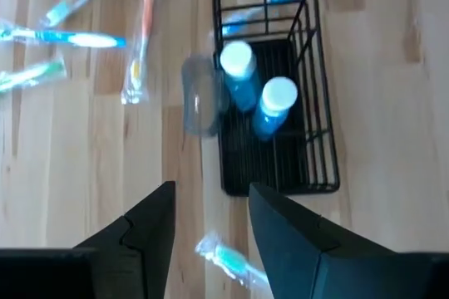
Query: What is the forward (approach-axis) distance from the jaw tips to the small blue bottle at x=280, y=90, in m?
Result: The approach-axis offset between the TCP and the small blue bottle at x=280, y=90 is 0.09 metres.
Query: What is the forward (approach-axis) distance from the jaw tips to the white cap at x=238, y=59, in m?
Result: The approach-axis offset between the TCP and the white cap at x=238, y=59 is 0.10 metres.
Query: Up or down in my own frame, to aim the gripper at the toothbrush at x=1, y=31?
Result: In the end effector's frame, pointing straight at the toothbrush at x=1, y=31 requires the gripper to move up.
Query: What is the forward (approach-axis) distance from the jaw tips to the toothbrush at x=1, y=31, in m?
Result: The approach-axis offset between the TCP and the toothbrush at x=1, y=31 is 0.28 metres.
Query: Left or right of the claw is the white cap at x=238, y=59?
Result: The side of the gripper that the white cap at x=238, y=59 is on is the right.
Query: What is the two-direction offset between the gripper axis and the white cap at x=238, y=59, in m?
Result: The sideways and vertical offset from the gripper's axis to the white cap at x=238, y=59 is 0.03 metres right and 0.05 metres up.
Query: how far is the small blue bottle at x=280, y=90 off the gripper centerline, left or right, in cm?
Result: The lateral move that lines the hand up with the small blue bottle at x=280, y=90 is 5 centimetres right.
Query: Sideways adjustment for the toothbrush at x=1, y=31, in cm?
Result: The horizontal offset in the image from the tool tip to the toothbrush at x=1, y=31 is 25 centimetres left.
